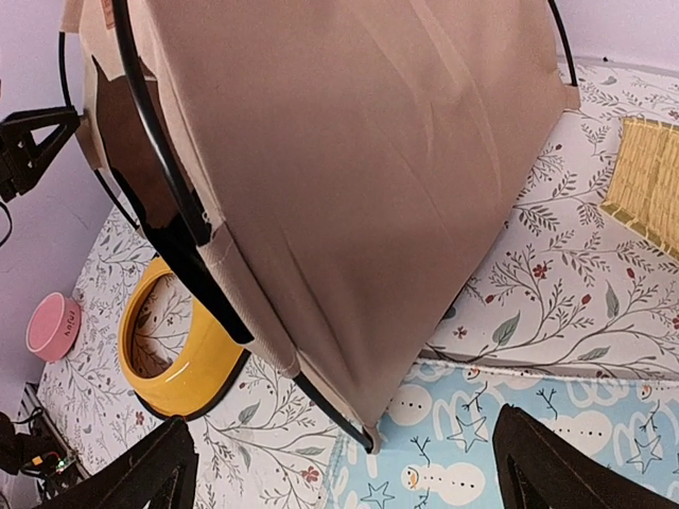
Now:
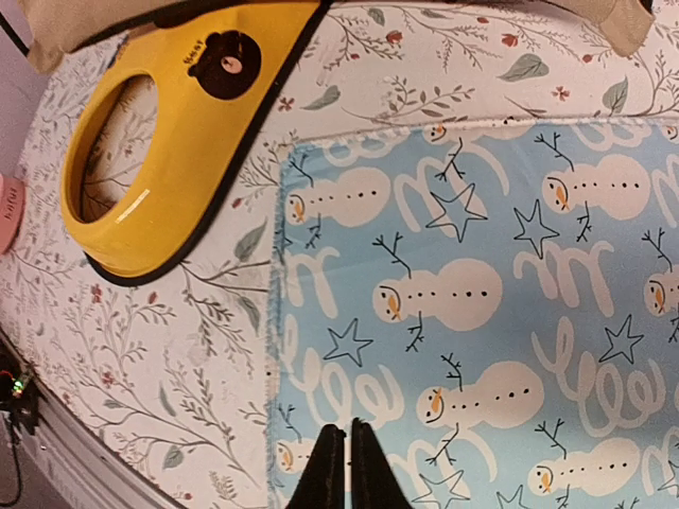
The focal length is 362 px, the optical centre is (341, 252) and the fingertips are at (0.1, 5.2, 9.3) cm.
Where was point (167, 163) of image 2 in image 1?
[200, 348]
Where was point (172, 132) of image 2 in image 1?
[206, 330]
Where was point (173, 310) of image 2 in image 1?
[195, 444]
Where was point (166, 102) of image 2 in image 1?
[199, 309]
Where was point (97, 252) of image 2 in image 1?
[145, 394]
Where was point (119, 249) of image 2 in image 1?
[162, 397]
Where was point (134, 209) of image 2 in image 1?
[177, 375]
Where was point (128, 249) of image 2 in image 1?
[169, 400]
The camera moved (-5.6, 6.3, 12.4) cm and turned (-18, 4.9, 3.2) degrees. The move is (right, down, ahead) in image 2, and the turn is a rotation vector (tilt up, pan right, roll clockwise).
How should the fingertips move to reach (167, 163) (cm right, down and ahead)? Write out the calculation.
Match in image 1: (200, 348)
Lens distortion: too large to triangulate
Depth ~ 20.9 cm
Right of the camera ~ -11.2 cm
Down from the camera ~ -5.7 cm
Offset = (right, down, depth) - fingertips = (-11.2, -5.7, 20.9) - (0.1, 5.2, 9.3) = (-11.3, -10.9, 11.6) cm
Would the fingertips close on that exact spot? no
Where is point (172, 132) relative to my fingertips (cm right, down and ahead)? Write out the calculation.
Match in image 1: (206, 330)
Lens distortion: too large to triangulate
Depth ~ 20.5 cm
Right of the camera ~ -10.8 cm
Down from the camera ~ -7.7 cm
Offset = (right, down, depth) - fingertips = (-10.8, -7.7, 20.5) - (0.1, 5.2, 9.3) = (-10.9, -12.9, 11.2) cm
Would the fingertips close on that exact spot? no
